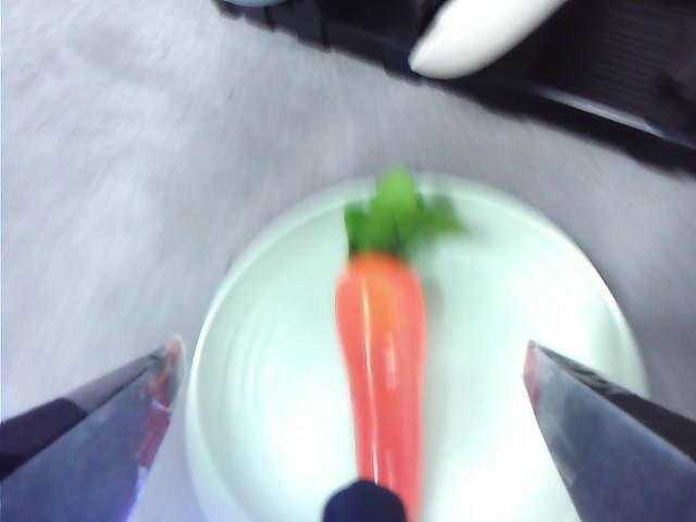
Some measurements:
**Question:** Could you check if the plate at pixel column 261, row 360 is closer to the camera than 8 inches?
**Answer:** No

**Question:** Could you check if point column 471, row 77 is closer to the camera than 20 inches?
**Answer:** Yes

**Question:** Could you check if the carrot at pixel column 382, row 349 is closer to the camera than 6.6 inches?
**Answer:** No

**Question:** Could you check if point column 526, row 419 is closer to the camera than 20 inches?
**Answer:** Yes

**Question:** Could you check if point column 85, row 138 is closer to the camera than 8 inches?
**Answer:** No

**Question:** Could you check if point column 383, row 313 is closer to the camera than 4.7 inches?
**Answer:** No

